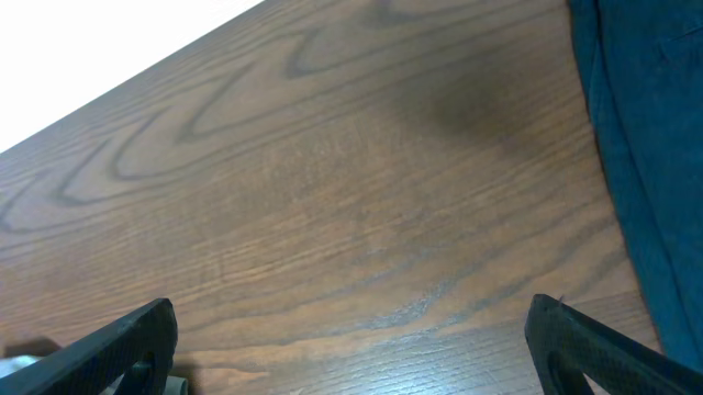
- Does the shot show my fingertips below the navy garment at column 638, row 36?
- Yes.
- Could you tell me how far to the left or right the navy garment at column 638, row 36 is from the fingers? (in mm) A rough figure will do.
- Right: 190 millimeters.
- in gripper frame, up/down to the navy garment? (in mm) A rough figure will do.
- Up: 70 millimeters.
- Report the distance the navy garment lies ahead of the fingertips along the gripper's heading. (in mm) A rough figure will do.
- 185 millimeters.
